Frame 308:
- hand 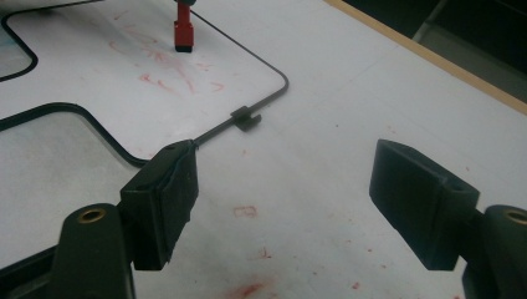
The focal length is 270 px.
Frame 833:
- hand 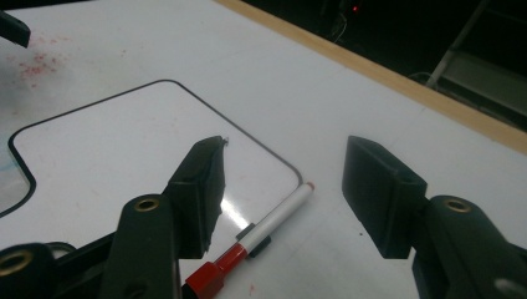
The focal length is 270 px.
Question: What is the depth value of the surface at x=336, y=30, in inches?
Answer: 72.1

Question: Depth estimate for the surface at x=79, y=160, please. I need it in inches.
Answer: 8.4

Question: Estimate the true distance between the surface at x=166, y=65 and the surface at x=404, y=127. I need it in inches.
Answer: 11.6

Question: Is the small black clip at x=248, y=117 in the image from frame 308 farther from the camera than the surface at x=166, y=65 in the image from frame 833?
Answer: No

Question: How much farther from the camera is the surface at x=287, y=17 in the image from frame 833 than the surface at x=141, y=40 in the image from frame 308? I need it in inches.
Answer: 51.9

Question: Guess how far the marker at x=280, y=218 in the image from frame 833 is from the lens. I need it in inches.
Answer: 7.7

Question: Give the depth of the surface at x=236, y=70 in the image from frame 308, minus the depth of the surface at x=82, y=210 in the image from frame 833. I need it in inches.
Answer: 2.6

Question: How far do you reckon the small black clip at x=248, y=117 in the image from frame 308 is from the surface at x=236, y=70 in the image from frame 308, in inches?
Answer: 2.5

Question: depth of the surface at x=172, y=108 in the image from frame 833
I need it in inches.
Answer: 10.8

